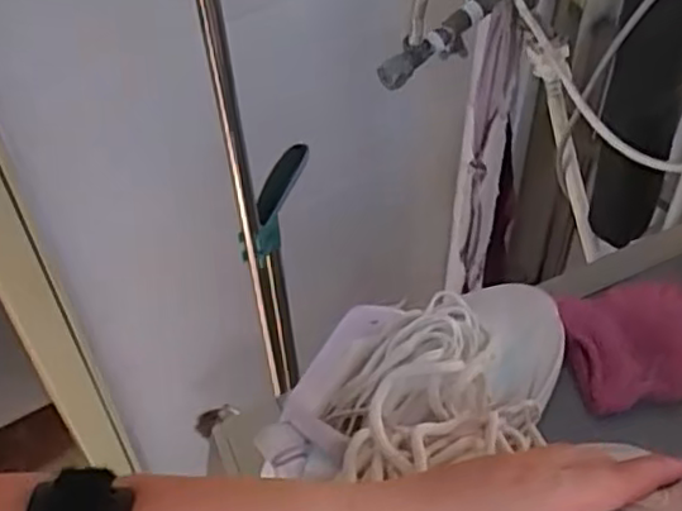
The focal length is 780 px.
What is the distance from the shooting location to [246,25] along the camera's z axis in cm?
96.0

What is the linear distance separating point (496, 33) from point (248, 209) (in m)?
0.34

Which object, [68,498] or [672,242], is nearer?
[68,498]

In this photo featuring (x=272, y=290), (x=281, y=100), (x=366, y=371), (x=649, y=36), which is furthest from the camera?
(x=281, y=100)

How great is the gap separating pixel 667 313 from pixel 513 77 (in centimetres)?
37.9

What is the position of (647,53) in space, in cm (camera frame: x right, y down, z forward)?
(25.6, -16.9, 65.2)

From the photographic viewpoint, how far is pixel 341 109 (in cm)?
107.6

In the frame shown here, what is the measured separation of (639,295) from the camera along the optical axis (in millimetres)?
605

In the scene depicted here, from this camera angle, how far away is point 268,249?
77.2cm

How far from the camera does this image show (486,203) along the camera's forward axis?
3.361ft

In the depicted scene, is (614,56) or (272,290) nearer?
(614,56)

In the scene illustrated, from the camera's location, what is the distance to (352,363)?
0.50 meters

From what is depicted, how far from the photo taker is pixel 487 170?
39.05 inches

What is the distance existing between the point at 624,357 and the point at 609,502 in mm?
257

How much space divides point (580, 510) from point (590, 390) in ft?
0.86

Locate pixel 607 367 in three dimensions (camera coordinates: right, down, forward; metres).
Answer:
(0.195, 0.082, 0.567)

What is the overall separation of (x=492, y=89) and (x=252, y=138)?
365 millimetres

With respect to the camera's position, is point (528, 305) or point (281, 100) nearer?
point (528, 305)

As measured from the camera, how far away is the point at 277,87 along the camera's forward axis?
41.27 inches

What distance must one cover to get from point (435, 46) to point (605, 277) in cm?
32.3

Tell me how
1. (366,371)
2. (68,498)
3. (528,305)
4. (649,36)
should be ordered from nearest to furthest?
1. (68,498)
2. (366,371)
3. (528,305)
4. (649,36)

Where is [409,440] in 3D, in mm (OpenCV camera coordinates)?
(36, 97, 410)

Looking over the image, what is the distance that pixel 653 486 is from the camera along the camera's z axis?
336mm
